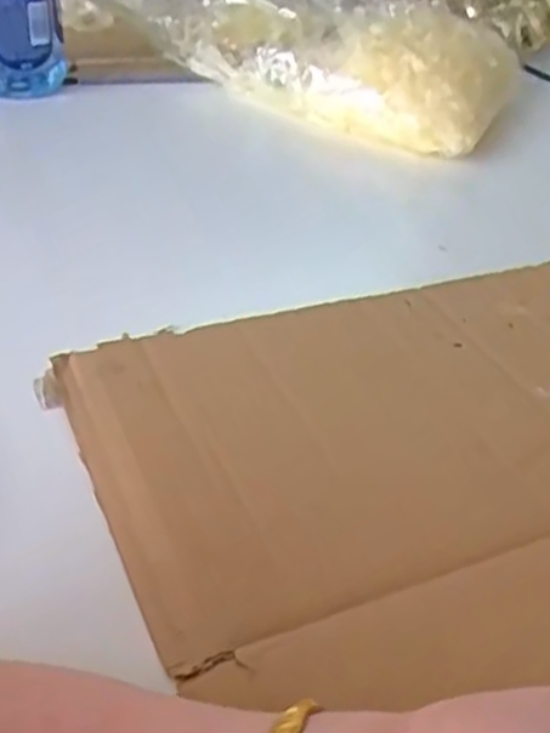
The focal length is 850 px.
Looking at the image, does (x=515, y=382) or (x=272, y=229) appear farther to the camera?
(x=272, y=229)

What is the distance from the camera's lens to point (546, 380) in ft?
1.48

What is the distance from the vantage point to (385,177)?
28.34 inches

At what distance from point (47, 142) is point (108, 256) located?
0.647 feet

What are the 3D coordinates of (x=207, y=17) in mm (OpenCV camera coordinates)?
(-62, -318, 767)

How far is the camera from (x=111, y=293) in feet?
3.42

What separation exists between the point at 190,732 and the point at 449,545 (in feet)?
0.53

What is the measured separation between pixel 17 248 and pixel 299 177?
1.184ft

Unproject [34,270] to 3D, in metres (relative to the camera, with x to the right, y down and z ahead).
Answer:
(-0.285, -0.115, 1.023)

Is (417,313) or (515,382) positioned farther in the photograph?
(417,313)

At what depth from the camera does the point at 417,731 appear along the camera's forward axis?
8.31 inches

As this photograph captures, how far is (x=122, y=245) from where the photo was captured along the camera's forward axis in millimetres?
987

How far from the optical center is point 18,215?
939 millimetres

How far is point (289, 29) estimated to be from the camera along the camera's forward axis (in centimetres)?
81.9

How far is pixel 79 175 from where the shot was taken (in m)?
0.89

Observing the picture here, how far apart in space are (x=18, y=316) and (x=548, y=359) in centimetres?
77.6

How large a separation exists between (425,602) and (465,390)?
0.455 ft

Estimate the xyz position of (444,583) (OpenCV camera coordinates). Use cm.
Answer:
(6.8, 8.6, 34.2)

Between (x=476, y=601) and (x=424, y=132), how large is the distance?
1.458 ft

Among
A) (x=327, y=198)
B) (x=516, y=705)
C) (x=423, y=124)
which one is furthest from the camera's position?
(x=327, y=198)

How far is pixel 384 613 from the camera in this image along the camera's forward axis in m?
0.33

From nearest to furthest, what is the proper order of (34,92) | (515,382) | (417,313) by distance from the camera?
(515,382) → (417,313) → (34,92)

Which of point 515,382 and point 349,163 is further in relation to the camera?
point 349,163
